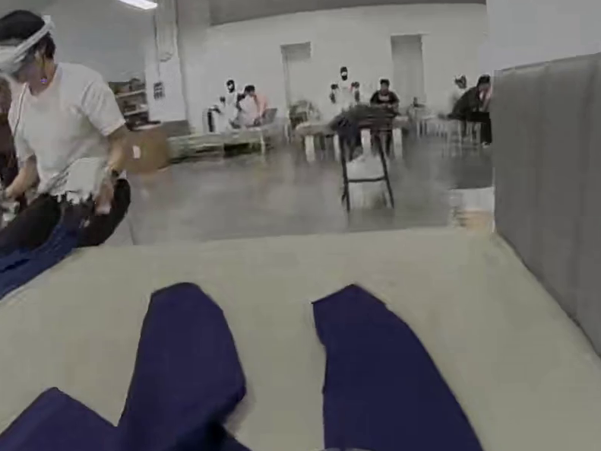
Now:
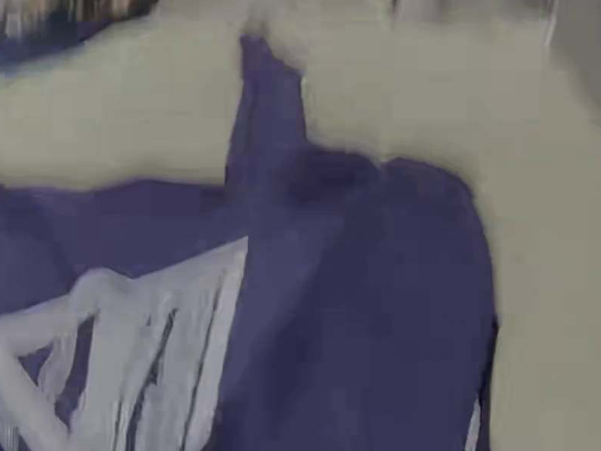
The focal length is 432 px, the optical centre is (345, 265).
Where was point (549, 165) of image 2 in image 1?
[511, 364]
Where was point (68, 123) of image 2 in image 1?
[48, 349]
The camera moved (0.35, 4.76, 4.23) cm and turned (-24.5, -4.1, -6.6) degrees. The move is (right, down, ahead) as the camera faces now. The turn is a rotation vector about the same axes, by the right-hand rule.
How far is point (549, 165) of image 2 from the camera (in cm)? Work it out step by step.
In image 1: (511, 364)
Lens distortion: too large to triangulate
Estimated depth: about 46.6 cm
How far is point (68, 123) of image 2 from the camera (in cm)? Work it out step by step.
In image 1: (48, 349)
Lens distortion: too large to triangulate
Estimated depth: about 59.1 cm
